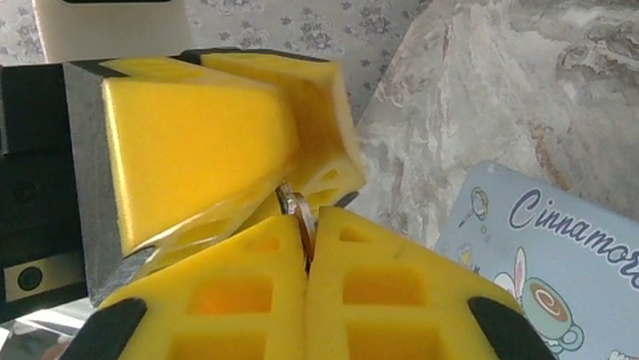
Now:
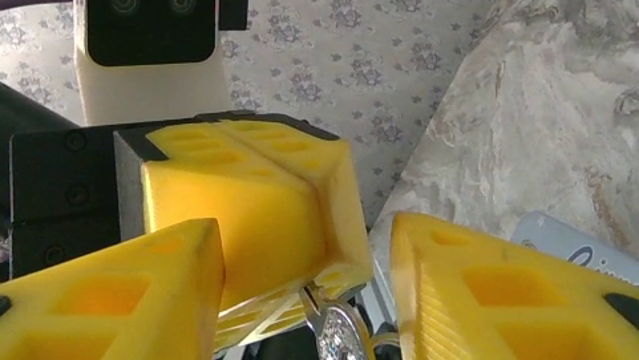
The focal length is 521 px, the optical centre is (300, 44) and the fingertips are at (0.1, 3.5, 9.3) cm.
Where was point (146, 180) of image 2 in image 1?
[107, 95]
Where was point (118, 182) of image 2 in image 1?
[71, 112]
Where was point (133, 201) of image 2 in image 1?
[91, 124]
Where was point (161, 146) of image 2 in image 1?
[123, 69]
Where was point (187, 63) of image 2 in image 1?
[153, 2]
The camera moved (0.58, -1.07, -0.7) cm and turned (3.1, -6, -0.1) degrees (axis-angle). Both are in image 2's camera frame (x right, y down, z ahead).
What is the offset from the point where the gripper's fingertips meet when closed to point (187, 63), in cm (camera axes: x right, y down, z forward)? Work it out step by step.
Match in image 1: (153, 2)
Lens distortion: small
Without the rotation = (153, 2) rotated by (-3.1, 6, 0.1) degrees = (211, 31)
Disparity in y = 31 - 63 = -32 px
Pixels from centre = 31 - 44 = -13 px
Depth = (focal length · move down - pixels from centre · move ahead) / disparity = (521 · (-1.07) - (-13) · (-0.7)) / (-32) = (-557.47 - 9.1) / (-32) = -566.57 / (-32) = 17.7 cm
Right of the camera = (x - centre x) · depth / focal length = (187 - 300) · 17.7 / 521 = -3.8 cm
Down from the camera = (y - centre y) · depth / focal length = (63 - 44) · 17.7 / 521 = 0.6 cm
Offset = (right, down, depth) - fingertips = (-3.8, 0.6, 17.7) - (0.1, 3.5, 9.3) = (-3.9, -2.9, 8.4) cm
Would closing now pinch that exact spot? no
